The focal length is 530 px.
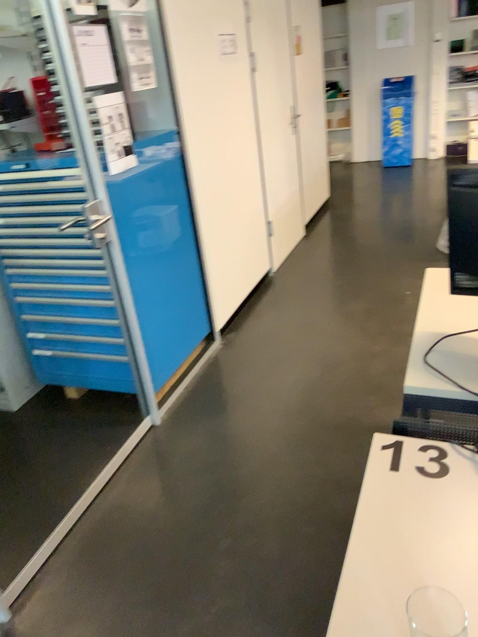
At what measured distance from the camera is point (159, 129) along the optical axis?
8.75 ft

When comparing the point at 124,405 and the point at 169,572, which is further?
the point at 124,405

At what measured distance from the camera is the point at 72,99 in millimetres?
1952

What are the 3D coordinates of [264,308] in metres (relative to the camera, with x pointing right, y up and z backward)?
(0.18, 0.02, -3.59)

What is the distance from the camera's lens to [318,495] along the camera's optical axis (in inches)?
78.7

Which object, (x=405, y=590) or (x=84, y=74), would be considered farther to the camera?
(x=84, y=74)

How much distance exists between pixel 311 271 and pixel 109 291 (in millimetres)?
2038

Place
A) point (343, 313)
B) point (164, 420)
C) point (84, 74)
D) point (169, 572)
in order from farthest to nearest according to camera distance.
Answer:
point (343, 313) > point (164, 420) > point (84, 74) > point (169, 572)

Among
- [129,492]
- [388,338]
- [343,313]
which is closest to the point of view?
[129,492]

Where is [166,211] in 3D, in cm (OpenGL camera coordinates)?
(-35, 49, -260)

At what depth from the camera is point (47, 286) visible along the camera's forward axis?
2.59 meters

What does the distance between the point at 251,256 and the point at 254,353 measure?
2.91 ft

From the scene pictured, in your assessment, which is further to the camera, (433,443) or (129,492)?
(129,492)

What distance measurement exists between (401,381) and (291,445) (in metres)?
0.71

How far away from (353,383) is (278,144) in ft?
7.09

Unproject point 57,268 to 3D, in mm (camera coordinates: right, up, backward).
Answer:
(-860, 204, -2518)

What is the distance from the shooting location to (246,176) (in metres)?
3.50

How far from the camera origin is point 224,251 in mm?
3217

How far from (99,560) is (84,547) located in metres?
0.09

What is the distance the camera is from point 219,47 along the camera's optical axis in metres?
3.01

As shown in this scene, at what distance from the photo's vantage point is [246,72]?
3420 millimetres

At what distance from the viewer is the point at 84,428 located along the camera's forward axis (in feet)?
8.50

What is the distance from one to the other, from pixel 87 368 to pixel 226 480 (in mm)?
1023
